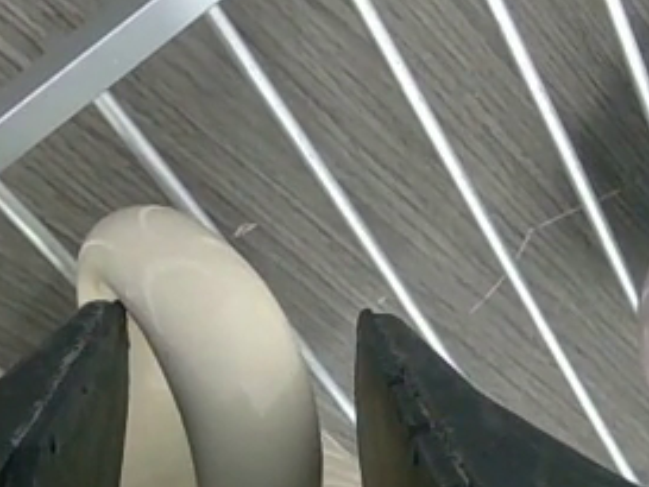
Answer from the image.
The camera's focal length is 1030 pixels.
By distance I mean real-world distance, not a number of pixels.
est. distance the spot at 279,84 to the spot at 381,191 - 43 millimeters.
distance from the spot at 77,445 to the spot at 569,165 - 206 millimeters.
Euclidean distance the spot at 46,193 to the spot at 538,260 - 144 millimeters.
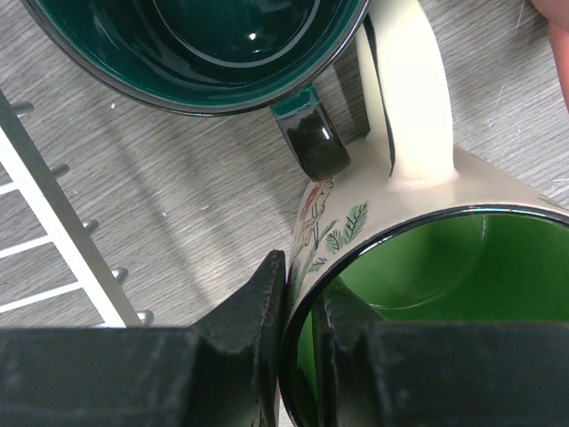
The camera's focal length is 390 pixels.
est. distance the spot at 52,286 to the spot at 47,76 - 116 millimeters.
distance from the spot at 172,365 to the spot at 498,290 - 167 millimeters.
Euclidean distance the spot at 519,266 to the spot at 435,137 - 89 millimeters.
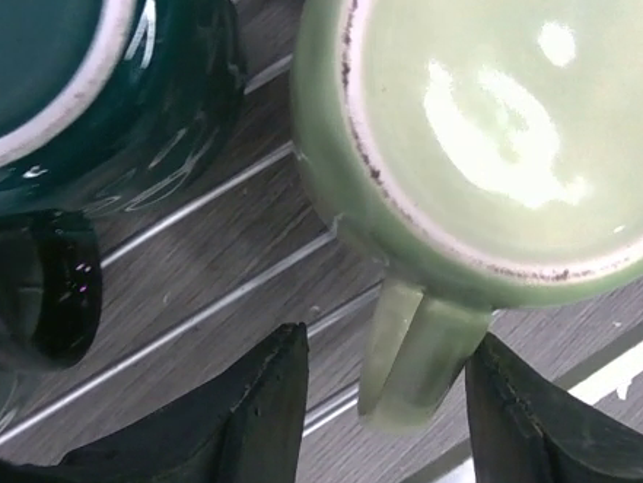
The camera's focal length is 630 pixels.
est. distance the spot at 147,352 to the spot at 110,410 - 26 millimeters.
distance from the spot at 91,69 to the spot at 382,70 - 45 millimeters.
Euclidean distance the spot at 441,460 to the spot at 363,275 - 96 millimeters.
